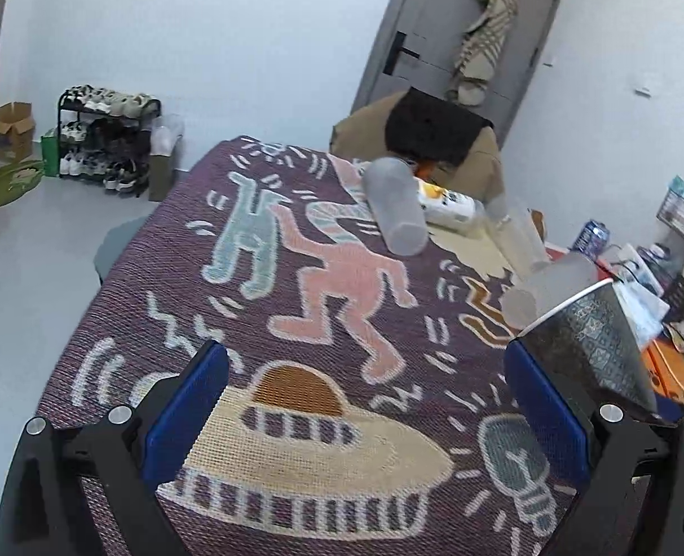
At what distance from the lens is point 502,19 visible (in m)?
1.20

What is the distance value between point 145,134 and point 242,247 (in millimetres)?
1579

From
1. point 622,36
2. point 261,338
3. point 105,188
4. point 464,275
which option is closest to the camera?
point 261,338

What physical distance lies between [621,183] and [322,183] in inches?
44.66

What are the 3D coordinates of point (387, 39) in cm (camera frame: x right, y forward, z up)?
(20.7, 140.0, 116.2)

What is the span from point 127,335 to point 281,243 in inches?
8.48

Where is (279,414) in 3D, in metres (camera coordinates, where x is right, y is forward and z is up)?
(-0.045, 0.233, -0.098)

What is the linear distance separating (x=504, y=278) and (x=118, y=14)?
2097mm

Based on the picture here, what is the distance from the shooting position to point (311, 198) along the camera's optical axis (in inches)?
20.11

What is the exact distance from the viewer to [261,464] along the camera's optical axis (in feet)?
0.65

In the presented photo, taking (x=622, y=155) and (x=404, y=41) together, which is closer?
(x=622, y=155)

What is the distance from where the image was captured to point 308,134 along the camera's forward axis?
170.9 cm

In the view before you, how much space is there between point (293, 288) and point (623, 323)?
11.40 inches

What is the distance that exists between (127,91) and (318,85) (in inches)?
42.77

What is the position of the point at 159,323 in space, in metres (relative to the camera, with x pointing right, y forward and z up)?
(-0.145, 0.248, -0.038)

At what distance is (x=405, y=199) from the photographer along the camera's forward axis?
469 millimetres

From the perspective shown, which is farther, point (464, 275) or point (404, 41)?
point (404, 41)

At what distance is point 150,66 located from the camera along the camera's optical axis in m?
1.37

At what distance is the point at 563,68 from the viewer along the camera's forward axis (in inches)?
48.39

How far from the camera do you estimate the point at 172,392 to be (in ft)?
0.27

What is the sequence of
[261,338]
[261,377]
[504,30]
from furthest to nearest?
1. [504,30]
2. [261,338]
3. [261,377]

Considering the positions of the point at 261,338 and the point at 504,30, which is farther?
the point at 504,30

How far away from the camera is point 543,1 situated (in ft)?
3.93
